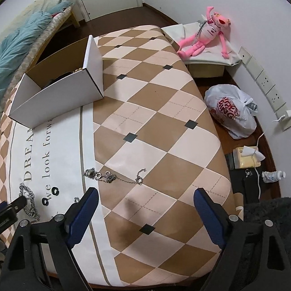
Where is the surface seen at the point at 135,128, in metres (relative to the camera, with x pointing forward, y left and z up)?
(0.186, 0.014, 0.024)

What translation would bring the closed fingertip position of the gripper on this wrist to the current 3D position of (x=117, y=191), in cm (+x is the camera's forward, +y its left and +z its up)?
(3.6, 3.6, -1.4)

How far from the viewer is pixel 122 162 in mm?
173

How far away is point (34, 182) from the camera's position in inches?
7.09

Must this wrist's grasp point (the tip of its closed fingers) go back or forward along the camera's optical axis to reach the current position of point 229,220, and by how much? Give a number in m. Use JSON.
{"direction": "back", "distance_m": 0.064}

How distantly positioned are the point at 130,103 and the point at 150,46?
0.532 feet

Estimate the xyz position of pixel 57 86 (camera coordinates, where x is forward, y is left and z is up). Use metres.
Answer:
(0.150, 0.121, 0.084)

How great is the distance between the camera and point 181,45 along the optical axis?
0.557 metres

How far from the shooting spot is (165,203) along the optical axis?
152mm

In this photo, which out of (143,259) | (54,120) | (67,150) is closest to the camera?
(143,259)

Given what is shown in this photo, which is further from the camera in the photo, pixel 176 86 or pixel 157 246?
pixel 176 86

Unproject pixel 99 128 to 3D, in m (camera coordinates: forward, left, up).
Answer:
(0.193, 0.067, 0.025)

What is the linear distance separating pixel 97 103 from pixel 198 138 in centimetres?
16.4

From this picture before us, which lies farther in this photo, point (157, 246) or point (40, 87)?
point (40, 87)

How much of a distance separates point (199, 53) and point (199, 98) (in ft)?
1.899

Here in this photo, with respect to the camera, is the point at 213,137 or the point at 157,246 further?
the point at 213,137

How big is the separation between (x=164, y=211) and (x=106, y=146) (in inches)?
4.45

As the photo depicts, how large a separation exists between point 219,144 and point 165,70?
0.494 feet

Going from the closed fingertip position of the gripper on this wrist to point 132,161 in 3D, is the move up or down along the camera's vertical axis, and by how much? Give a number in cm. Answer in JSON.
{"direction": "up", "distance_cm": 2.3}

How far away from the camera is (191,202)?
0.148m

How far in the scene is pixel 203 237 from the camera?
132 millimetres

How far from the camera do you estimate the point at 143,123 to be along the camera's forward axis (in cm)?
18.7

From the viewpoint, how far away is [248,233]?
4.9 centimetres

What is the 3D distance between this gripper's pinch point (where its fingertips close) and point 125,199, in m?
0.047

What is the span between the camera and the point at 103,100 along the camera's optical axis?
208mm

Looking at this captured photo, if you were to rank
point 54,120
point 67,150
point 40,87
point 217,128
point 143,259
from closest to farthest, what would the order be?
point 143,259
point 67,150
point 54,120
point 40,87
point 217,128
